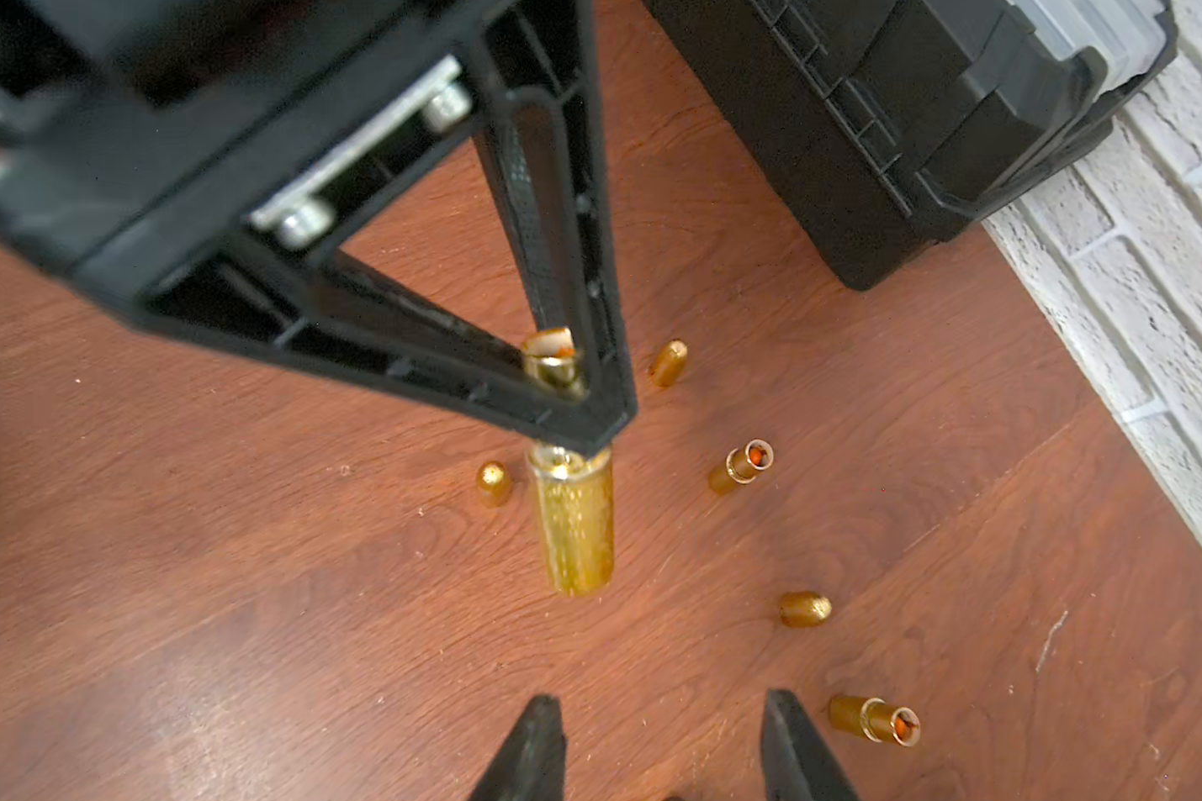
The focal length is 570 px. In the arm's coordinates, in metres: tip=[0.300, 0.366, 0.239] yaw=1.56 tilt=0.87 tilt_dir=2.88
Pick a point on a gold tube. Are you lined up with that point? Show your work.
Gold tube: at (862, 715)
Spot straight below the gripper: (551, 672)
Gap right in the picture: about 0.163 m
Gap up in the picture: about -0.019 m
Picture right, in the arm's axes = (cos(yaw), sin(yaw)) = (cos(1.56), sin(1.56)) = (0.011, 1.000)
Picture up, in the arm's axes = (-sin(yaw), cos(yaw)) = (-1.000, 0.011)
Move = gap right * picture right + gap up * picture up = 0.163 * (0.011, 1.000) + (-0.019) * (-1.000, 0.011) = (0.021, 0.163) m
Goal = tip + move = (0.300, 0.366) + (0.021, 0.163) = (0.321, 0.529) m
Distance to move = sqrt(0.021^2 + 0.163^2) = 0.164 m
Lined up (within 0.02 m)? 0.164 >= 0.02, so no
